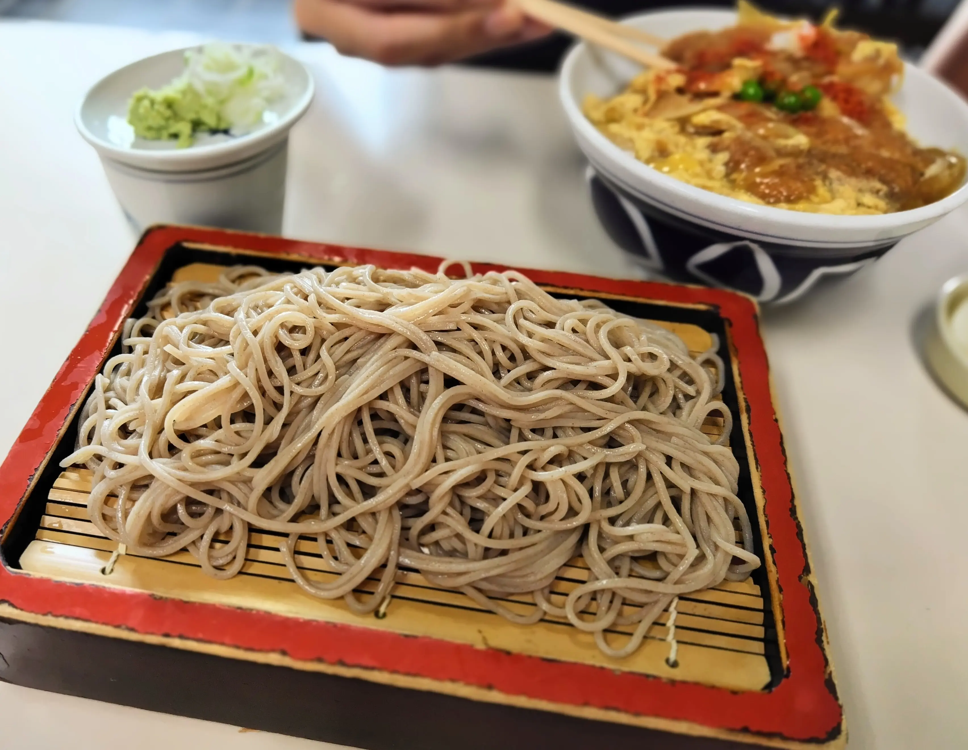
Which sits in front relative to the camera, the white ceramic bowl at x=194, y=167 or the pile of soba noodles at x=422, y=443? pile of soba noodles
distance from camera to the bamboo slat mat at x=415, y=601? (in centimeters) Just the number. 25.1
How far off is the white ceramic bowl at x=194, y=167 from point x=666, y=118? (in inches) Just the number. 7.0
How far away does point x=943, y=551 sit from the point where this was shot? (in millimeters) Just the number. 304
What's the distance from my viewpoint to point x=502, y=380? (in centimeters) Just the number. 27.6
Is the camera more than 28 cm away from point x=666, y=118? yes
